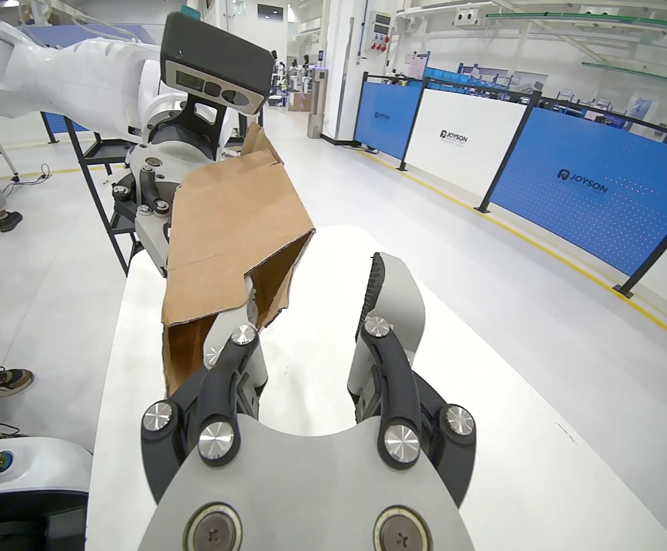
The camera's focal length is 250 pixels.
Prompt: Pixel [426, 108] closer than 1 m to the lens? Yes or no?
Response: No

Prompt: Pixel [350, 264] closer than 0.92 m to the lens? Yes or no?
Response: Yes

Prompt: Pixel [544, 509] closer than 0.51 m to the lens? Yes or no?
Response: Yes

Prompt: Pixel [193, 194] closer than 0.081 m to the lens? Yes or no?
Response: No

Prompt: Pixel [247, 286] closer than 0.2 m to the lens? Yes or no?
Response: Yes

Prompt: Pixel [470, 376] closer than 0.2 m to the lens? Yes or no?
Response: No

